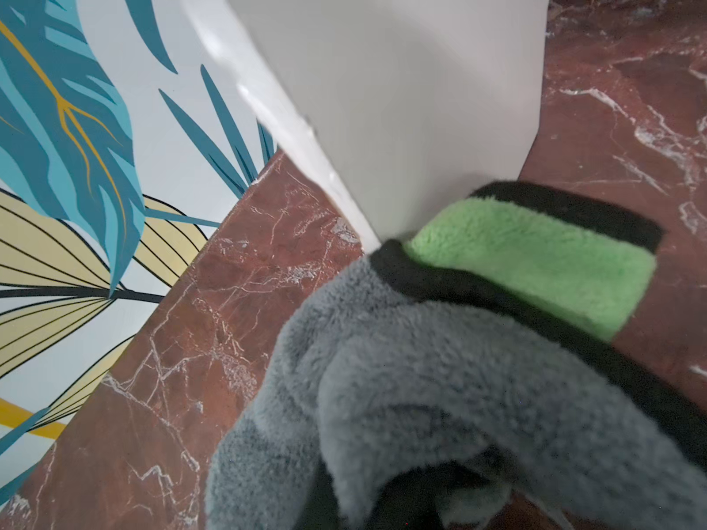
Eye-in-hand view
- Of the surface at (230, 140) and the surface at (159, 109), which sits deeper in the scene? Tell me briefly.
- The more distant is the surface at (230, 140).
- Say the depth of the surface at (328, 471). Tell me briefly.
- About 0.07 m from the camera.
- What's the range from the camera to the surface at (94, 421)? Tell me briefly.
- Roughly 0.25 m from the viewpoint.
- In this image, which is closer: the surface at (332, 269) or the surface at (693, 312)? Tell me briefly.
- Going with the surface at (693, 312).
- How far does the surface at (32, 221) lie from the point of view of this shot? Tell me briefly.
- Maybe 0.25 m.
- How far are the surface at (693, 312) and the surface at (94, 421) from each other? Tell me briefly.
- approx 0.38 m
